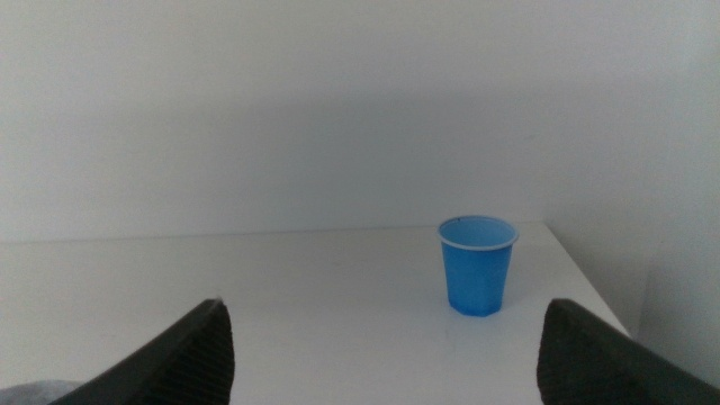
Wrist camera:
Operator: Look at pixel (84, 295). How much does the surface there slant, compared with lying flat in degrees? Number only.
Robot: 0
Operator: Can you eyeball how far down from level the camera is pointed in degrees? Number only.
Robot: 20
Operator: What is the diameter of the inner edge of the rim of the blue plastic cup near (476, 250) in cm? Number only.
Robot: 6
